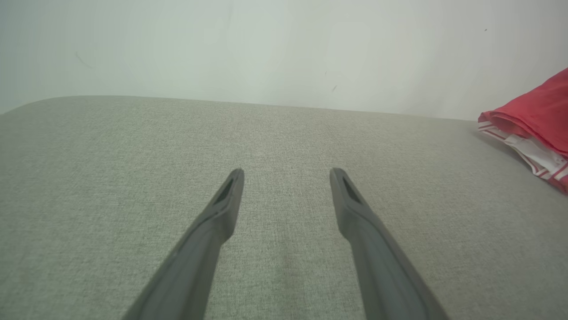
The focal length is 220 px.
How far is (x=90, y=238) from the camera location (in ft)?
0.498

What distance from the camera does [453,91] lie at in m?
0.649

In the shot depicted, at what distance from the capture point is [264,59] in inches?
20.27

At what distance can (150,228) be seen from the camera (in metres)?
0.164

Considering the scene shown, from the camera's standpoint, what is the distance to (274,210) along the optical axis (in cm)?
19.3

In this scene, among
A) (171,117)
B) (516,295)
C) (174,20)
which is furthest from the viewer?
(174,20)

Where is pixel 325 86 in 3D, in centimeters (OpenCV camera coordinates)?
(11.0, -22.4, 57.9)

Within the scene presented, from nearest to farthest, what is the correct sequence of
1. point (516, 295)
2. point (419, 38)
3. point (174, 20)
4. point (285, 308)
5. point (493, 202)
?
point (285, 308)
point (516, 295)
point (493, 202)
point (174, 20)
point (419, 38)

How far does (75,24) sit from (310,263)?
0.628m

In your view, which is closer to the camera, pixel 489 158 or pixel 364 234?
pixel 364 234

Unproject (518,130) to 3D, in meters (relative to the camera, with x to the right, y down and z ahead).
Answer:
(0.393, -0.066, 0.342)

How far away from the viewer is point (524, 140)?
339mm

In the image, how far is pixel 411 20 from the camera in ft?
1.683

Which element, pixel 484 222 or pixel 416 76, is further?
pixel 416 76

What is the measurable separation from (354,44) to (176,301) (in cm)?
61.9

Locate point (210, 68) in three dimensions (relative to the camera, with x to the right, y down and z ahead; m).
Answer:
(-0.177, -0.240, 0.505)

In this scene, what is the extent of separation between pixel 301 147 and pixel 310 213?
0.347 ft

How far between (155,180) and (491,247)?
0.327 metres

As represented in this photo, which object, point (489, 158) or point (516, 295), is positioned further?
point (489, 158)

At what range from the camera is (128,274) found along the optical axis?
13.9 centimetres

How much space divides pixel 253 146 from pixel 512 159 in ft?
1.435

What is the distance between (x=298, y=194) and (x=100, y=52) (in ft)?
1.808

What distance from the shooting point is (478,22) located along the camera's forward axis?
53.8cm
